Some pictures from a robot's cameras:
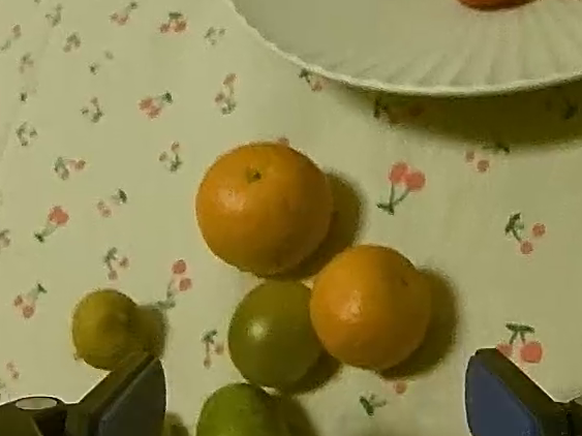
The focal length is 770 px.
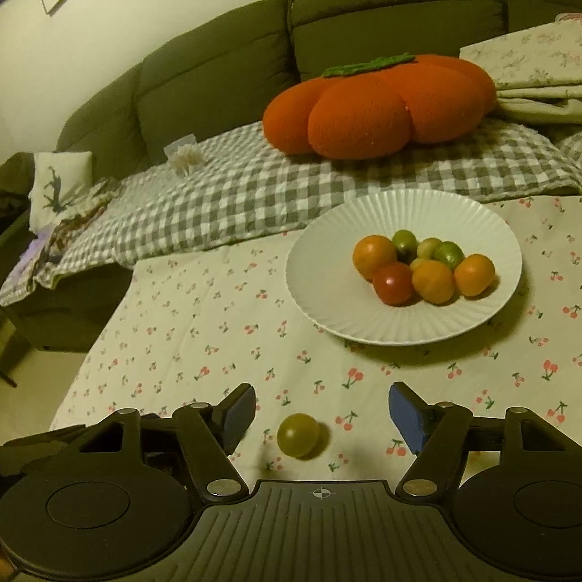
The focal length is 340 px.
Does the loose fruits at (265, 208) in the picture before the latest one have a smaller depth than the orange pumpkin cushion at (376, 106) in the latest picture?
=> yes
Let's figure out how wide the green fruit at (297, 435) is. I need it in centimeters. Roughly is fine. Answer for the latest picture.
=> 3 centimetres
